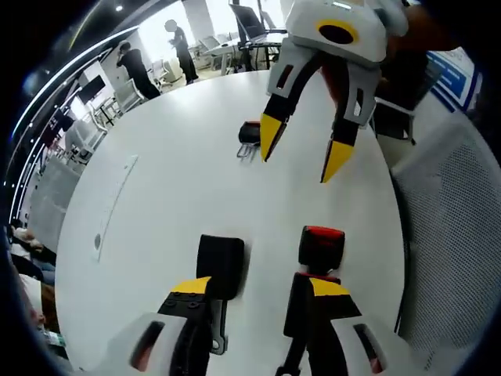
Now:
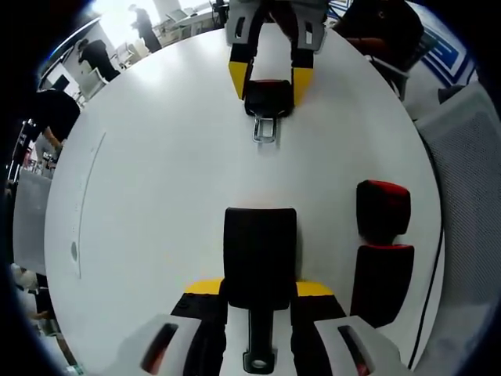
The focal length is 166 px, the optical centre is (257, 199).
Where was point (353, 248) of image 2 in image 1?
[292, 273]
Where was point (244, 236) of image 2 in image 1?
[213, 247]
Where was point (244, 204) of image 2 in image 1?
[223, 230]
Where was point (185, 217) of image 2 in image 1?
[186, 232]
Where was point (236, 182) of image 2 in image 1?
[222, 215]
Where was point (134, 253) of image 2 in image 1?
[147, 249]
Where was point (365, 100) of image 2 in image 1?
hidden
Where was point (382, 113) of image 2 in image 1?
[354, 165]
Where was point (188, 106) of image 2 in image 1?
[201, 153]
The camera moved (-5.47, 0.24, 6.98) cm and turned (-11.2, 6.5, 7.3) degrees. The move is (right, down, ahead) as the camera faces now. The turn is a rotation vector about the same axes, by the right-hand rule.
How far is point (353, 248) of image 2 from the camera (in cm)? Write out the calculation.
Same point in image 1: (292, 273)
Lens distortion: too large to triangulate
Estimated depth ~ 12.4 cm
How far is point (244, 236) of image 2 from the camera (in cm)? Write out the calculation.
Same point in image 1: (213, 247)
Lens distortion: small
Without the rotation = (213, 247) rotated by (11.2, -6.5, -7.3) degrees = (199, 221)
Shift in x = 199 - 244 = -45 px
Pixels from centre = 199 - 257 = -58 px
Depth = (focal length * move right - pixels from centre * move ahead) / shift = (166 * (-5.47) - (-58) * 6.98) / (-45) = (-908.02 - (-404.84)) / (-45) = -503.18 / (-45) = 11.2 cm
